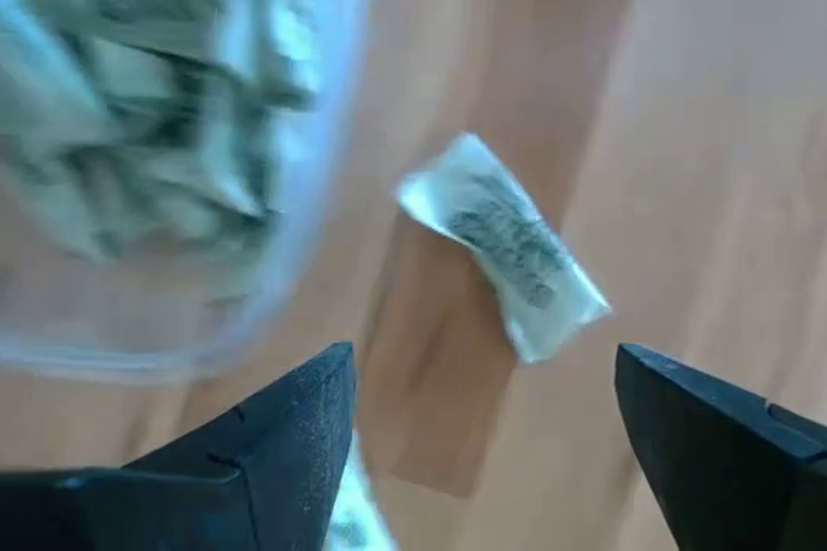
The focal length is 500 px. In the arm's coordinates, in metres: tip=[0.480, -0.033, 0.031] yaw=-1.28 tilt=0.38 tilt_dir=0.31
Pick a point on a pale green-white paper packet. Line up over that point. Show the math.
Pale green-white paper packet: pixel (463, 196)
Spot straight below the gripper: (482, 344)
Error right in the image: about -0.005 m
Error up in the image: about 0.041 m
Image right, in the arm's axes = (cos(yaw), sin(yaw)) = (cos(-1.28), sin(-1.28)) = (0.287, -0.958)
Image up, in the arm's axes = (-sin(yaw), cos(yaw)) = (0.958, 0.287)
Move = error right * image right + error up * image up = -0.005 * (0.287, -0.958) + 0.041 * (0.958, 0.287) = (0.038, 0.017) m
Target = tip + move = (0.480, -0.033) + (0.038, 0.017) = (0.518, -0.016) m
Length of the move = sqrt(0.038^2 + 0.017^2) = 0.042 m
Already lined up (within 0.02 m)? 0.042 >= 0.02, so no
